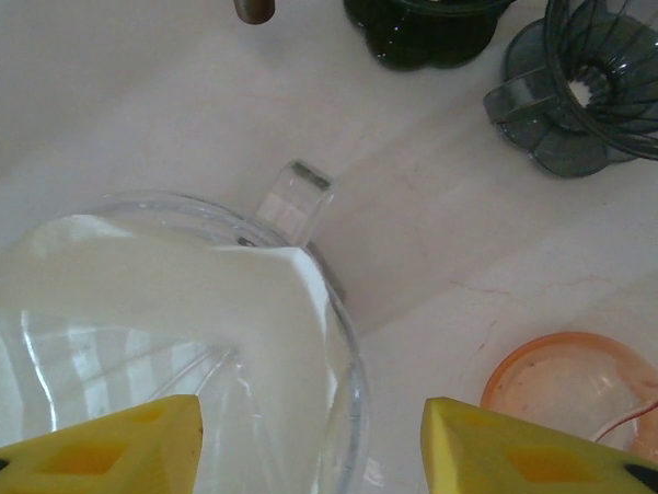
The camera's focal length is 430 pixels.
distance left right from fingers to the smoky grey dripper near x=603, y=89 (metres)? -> 0.164 to the right
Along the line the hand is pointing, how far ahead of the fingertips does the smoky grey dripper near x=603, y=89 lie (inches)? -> 7.5
